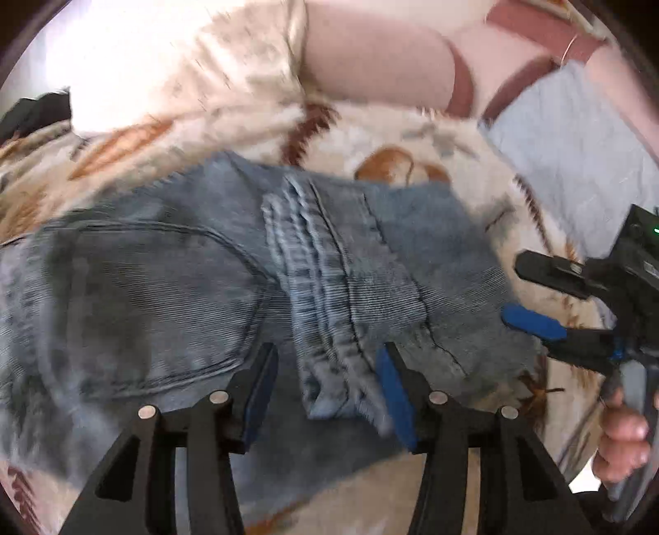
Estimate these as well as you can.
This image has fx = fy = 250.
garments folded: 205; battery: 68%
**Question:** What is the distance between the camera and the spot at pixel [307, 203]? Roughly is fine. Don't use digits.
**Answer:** Fourteen centimetres.

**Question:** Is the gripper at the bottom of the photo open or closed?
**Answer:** The gripper is open.

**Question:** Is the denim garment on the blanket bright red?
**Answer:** No, it's a faded grey-blue.

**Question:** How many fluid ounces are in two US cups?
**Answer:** 16 fluid ounces

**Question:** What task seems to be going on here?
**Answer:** Folding a denim garment

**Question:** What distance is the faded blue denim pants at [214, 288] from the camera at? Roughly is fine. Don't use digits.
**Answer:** Twelve centimetres.

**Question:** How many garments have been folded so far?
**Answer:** 205 garments have been folded so far.

